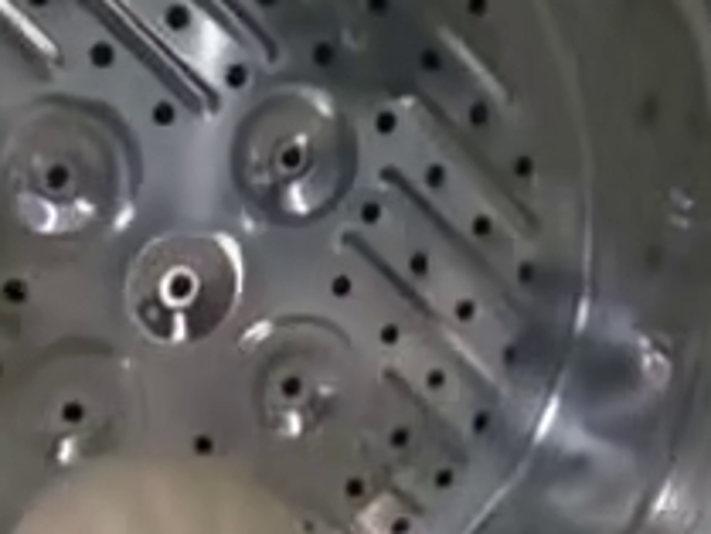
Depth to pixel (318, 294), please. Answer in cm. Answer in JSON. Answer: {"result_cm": 36.1}
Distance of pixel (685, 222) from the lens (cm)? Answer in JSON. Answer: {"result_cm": 35.0}
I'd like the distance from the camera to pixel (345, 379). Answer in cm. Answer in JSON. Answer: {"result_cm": 37.3}
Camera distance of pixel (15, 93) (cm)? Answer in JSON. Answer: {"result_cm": 31.4}
